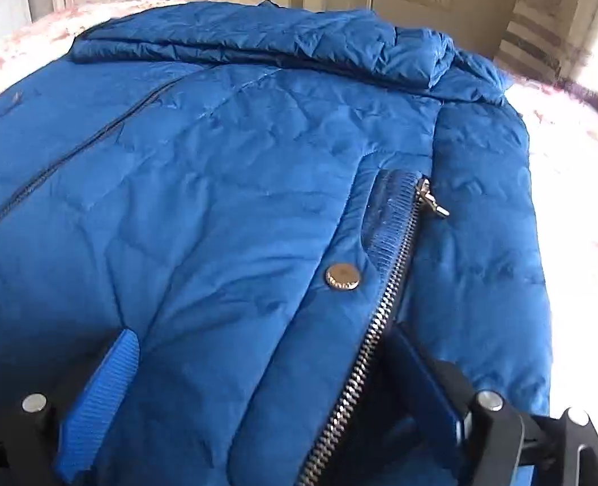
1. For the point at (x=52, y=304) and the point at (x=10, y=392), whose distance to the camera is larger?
point at (x=52, y=304)
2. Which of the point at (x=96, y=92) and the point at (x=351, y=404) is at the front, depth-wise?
point at (x=351, y=404)
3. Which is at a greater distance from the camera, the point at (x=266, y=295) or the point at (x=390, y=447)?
point at (x=266, y=295)
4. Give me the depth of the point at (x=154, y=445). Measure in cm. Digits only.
8.2
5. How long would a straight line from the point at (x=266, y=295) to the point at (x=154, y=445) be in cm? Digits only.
6.2
